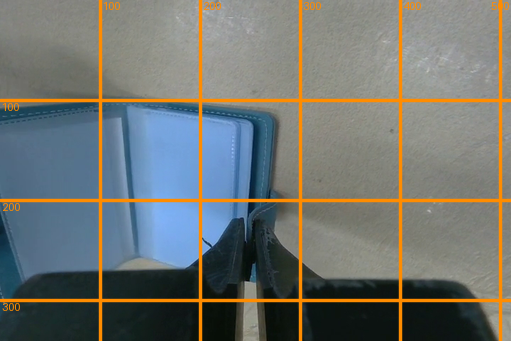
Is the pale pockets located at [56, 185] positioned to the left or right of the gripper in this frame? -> Left.
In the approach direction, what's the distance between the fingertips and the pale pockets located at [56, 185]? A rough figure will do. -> Roughly 13 mm.
